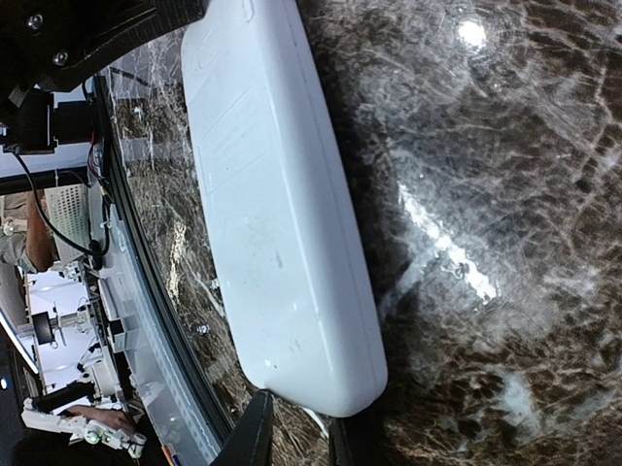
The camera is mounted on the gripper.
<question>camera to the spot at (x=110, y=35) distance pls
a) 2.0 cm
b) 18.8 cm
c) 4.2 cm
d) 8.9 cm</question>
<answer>d</answer>
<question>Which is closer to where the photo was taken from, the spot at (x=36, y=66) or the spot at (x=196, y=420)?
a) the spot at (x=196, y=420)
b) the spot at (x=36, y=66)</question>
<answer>b</answer>
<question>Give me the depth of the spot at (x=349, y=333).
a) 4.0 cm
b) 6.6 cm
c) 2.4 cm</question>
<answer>b</answer>
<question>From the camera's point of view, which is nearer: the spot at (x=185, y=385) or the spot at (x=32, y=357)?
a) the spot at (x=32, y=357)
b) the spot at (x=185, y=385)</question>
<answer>b</answer>
